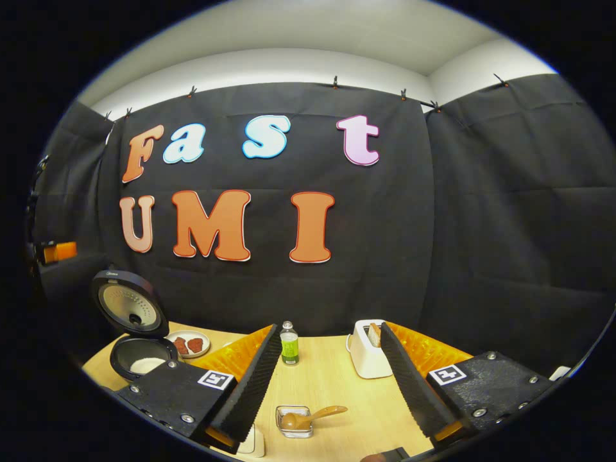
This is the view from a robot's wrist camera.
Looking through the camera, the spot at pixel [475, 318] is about 21 inches away.
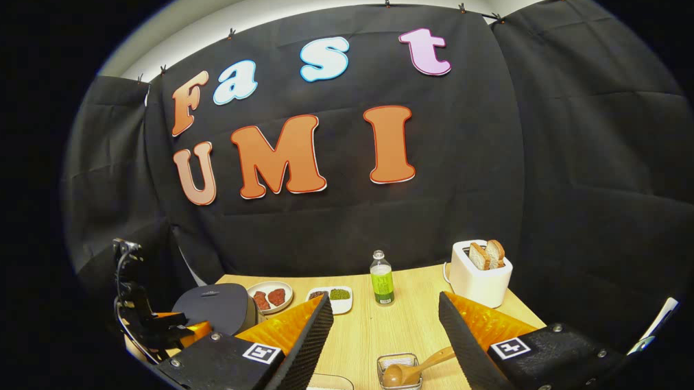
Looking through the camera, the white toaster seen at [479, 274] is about 17 inches away.
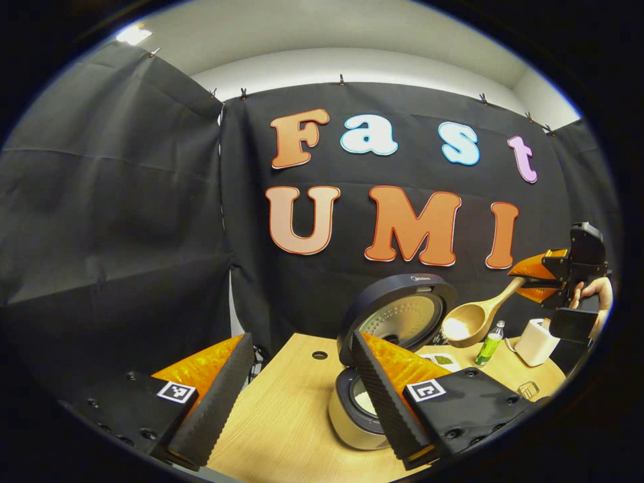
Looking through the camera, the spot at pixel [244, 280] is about 39 inches away.
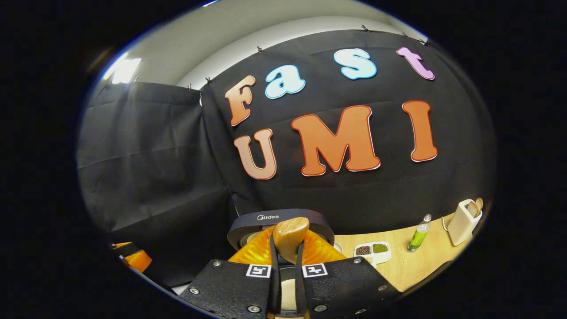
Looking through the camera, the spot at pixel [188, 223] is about 25 inches away.
